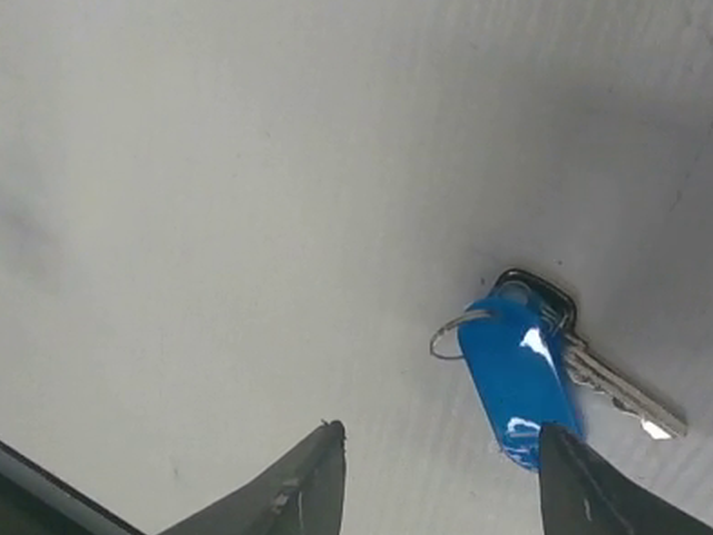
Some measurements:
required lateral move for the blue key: Right.
